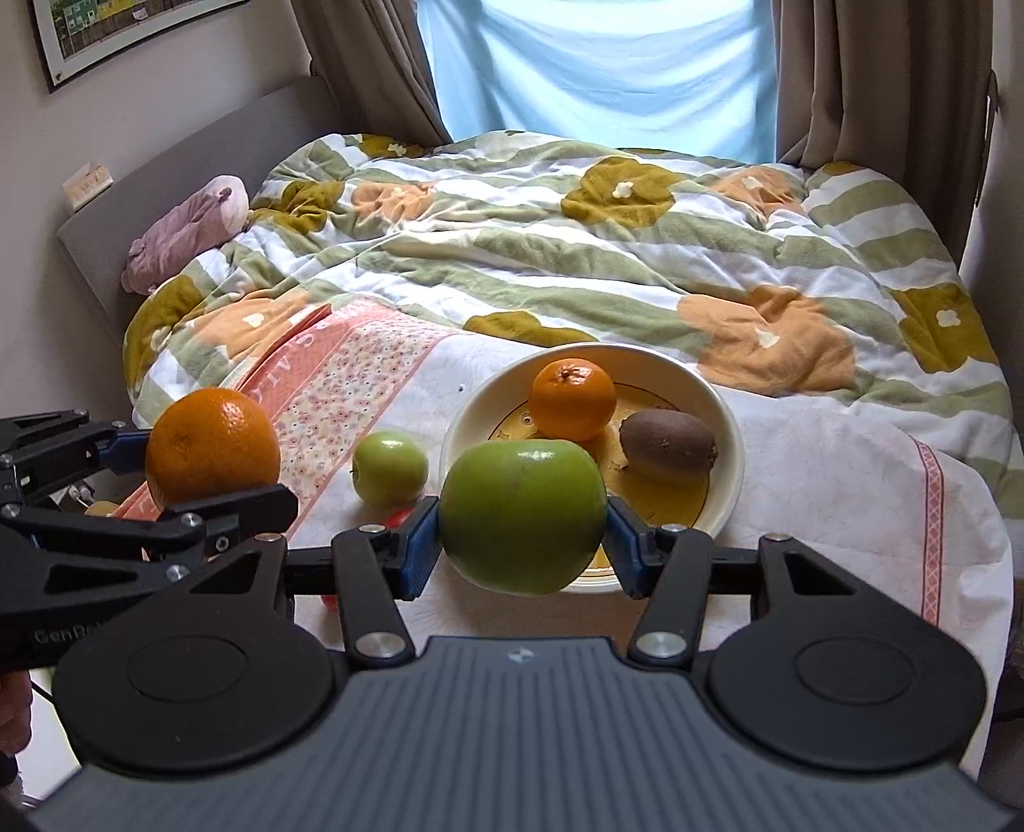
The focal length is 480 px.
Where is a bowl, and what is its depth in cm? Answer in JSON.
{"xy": [645, 377], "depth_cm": 35.7}
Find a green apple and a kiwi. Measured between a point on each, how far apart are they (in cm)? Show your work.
Green apple: at (524, 509), depth: about 11.4 cm
Kiwi: at (666, 446), depth: about 28.4 cm
Gap in the image plane: about 9.0 cm
Depth gap = 28.4 - 11.4 = 17.0 cm
Straight-line distance = sqrt(gap in the image plane^2 + depth gap^2) = sqrt(9.0^2 + 17.0^2) = 19.2 cm
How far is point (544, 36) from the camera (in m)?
1.188
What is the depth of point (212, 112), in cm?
108.5
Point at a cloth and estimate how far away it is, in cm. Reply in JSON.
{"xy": [876, 116], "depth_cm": 71.3}
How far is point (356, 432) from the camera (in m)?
0.393
